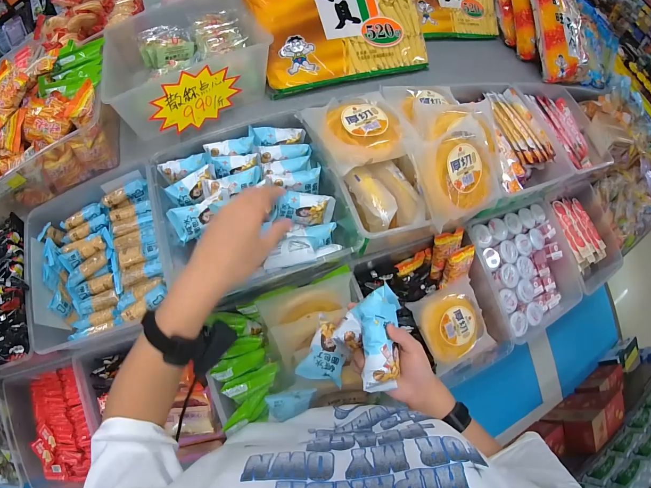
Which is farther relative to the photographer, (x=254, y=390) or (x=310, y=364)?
(x=254, y=390)

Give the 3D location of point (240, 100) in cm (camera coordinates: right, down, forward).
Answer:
(-15.4, -27.7, 56.9)

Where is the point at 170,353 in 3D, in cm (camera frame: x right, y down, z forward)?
(-15.7, 11.2, 29.4)

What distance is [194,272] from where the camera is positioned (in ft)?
1.002

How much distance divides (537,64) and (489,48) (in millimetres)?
208

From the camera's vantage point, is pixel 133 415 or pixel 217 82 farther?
pixel 217 82

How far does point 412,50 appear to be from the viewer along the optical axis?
24.66 inches

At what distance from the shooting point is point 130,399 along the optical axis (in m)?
0.287

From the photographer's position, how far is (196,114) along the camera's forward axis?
19.47 inches

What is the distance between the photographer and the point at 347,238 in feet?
1.961

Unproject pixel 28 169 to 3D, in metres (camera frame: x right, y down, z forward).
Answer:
(-0.492, -0.144, 0.372)

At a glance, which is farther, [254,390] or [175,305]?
[254,390]

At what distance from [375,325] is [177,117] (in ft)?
1.461

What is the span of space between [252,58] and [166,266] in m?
0.403

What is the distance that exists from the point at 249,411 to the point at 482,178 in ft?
1.863

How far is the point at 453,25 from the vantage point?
0.725m

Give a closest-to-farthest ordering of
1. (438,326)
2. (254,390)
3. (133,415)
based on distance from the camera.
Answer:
(133,415)
(254,390)
(438,326)

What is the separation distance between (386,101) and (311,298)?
38.7 centimetres

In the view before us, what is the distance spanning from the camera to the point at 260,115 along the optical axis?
57.3 cm

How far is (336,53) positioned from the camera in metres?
0.572

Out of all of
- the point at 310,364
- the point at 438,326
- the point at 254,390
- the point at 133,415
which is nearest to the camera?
the point at 133,415

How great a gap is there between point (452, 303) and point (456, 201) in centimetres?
23.7

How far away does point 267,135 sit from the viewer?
57.1 cm
